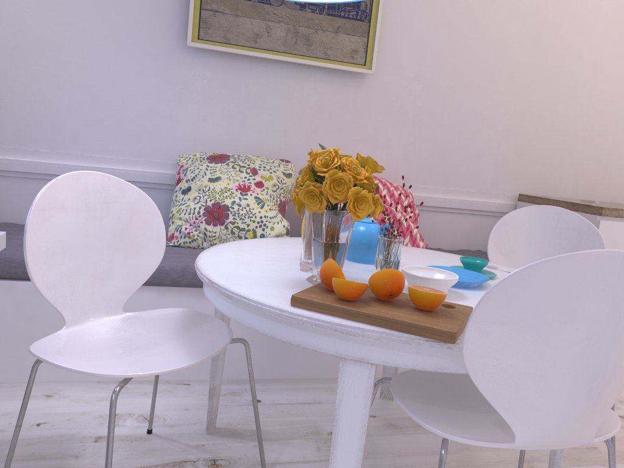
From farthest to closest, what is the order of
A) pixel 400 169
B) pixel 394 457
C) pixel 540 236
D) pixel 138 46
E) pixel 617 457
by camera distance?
1. pixel 400 169
2. pixel 138 46
3. pixel 540 236
4. pixel 617 457
5. pixel 394 457

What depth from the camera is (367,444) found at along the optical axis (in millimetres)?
1834

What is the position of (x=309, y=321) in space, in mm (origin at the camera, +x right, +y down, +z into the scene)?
(-4, 175, 1083)

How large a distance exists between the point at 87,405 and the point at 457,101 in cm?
243

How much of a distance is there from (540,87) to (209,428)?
268 cm

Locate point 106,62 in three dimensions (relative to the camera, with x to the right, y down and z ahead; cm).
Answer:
(-98, -82, 258)

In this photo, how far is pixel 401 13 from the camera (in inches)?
115

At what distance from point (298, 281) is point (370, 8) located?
6.42ft

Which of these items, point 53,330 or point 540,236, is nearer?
point 53,330

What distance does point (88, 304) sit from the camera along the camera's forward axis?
4.80 ft

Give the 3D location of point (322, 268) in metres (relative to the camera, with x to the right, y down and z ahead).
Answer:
(0.02, 0.08, 1.20)

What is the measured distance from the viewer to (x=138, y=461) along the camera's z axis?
1600 millimetres

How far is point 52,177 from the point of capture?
2.59 m

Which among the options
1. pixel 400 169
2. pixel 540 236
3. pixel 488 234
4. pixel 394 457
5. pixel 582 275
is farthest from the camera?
pixel 488 234

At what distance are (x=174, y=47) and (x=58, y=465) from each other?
192cm

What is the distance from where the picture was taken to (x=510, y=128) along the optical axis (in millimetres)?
3207

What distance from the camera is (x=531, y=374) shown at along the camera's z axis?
3.22 ft

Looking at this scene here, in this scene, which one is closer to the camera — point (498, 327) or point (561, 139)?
point (498, 327)

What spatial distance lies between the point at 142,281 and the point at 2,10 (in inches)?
66.5

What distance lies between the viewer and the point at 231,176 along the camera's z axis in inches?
97.5

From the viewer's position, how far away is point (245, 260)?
1549mm

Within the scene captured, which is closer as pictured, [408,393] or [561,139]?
[408,393]

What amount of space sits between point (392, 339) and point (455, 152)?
7.57 feet
